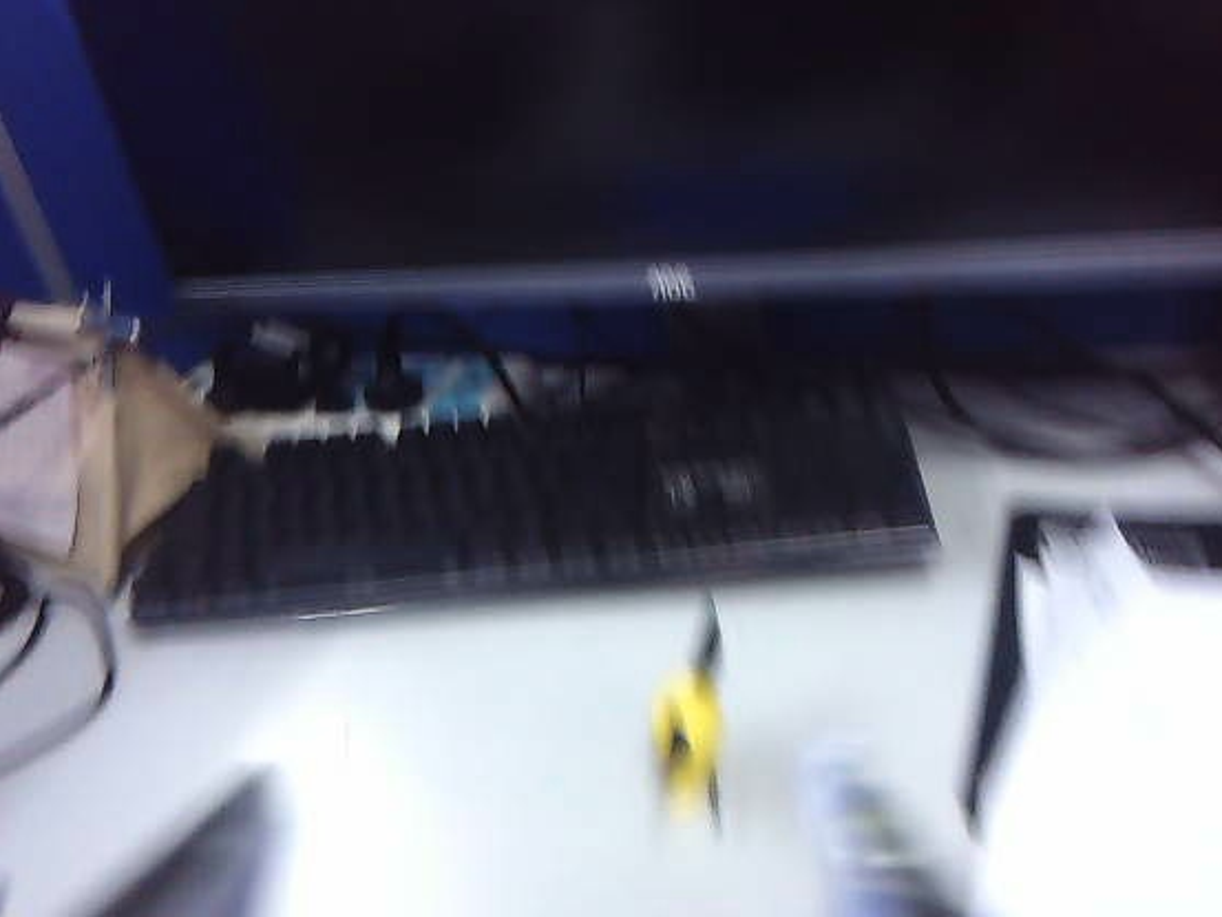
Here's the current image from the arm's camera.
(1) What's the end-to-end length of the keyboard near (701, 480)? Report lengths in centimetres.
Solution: 42 cm
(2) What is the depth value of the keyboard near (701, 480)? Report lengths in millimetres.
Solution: 532 mm
